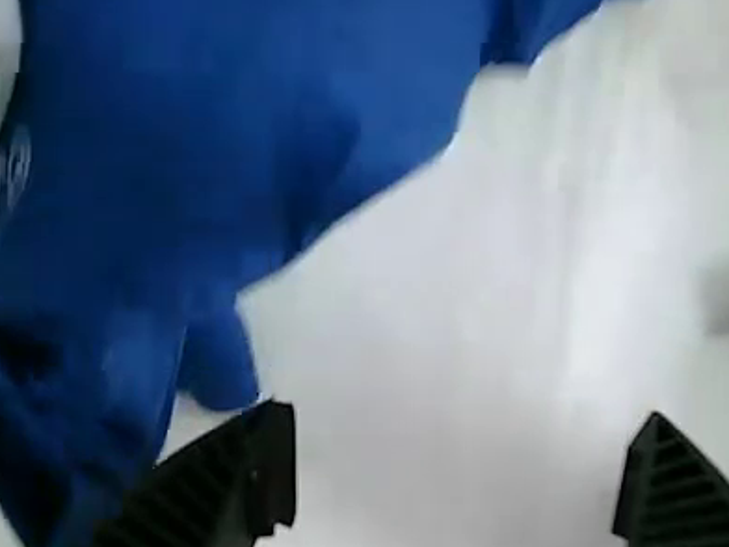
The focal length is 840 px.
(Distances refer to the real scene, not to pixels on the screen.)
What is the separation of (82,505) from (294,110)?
0.092m

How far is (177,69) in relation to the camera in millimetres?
133

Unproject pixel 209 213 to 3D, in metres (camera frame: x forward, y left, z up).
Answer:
(0.142, 0.026, 0.010)

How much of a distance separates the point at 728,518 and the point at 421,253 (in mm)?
123

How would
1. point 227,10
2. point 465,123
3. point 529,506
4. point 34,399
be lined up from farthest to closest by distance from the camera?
point 529,506
point 465,123
point 34,399
point 227,10

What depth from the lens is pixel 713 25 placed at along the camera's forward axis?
19.4 centimetres

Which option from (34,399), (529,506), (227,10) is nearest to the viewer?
(227,10)

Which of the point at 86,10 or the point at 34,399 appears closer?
the point at 86,10

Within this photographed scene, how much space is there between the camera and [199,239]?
14.4cm

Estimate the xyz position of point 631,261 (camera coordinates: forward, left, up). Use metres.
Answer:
(0.215, -0.067, 0.003)

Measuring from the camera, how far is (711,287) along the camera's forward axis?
21.7 centimetres

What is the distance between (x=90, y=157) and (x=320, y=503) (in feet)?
0.448

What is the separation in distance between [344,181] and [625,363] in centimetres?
11.7

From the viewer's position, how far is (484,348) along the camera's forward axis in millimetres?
224

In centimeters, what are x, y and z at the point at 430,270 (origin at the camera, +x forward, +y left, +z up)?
(21.6, -1.7, 0.1)

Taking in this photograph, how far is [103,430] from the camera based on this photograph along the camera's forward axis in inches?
6.93

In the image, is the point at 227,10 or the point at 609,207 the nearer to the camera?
the point at 227,10

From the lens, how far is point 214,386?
8.31 inches

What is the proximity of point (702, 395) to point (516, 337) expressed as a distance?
0.053 m

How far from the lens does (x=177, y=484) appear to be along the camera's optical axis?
0.356 ft

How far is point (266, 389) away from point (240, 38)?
120 millimetres

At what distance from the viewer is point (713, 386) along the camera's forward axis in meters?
0.227

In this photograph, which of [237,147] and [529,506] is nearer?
[237,147]
